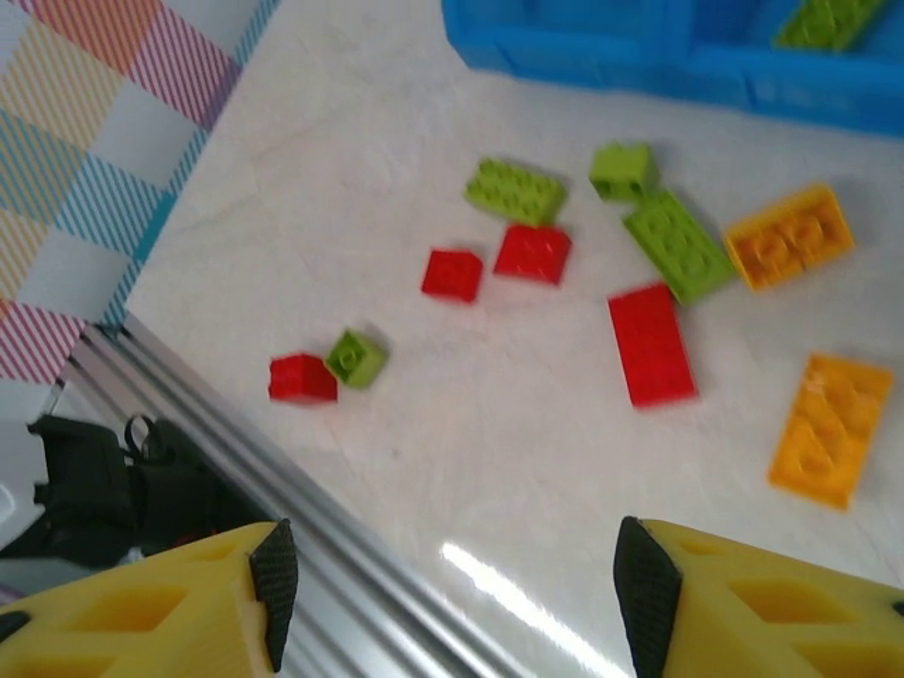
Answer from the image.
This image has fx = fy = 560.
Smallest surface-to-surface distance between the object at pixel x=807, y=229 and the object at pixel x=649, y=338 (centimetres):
3.3
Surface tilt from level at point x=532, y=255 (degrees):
3
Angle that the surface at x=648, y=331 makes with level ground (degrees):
2
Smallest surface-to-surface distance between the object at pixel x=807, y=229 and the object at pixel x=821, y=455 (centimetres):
4.0
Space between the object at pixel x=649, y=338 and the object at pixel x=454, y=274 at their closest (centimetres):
9.3
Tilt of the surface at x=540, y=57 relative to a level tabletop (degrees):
89
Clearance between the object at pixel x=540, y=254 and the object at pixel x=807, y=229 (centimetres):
8.9
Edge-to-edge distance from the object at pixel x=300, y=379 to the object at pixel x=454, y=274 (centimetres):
9.5
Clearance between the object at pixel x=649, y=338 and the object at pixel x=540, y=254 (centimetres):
4.0
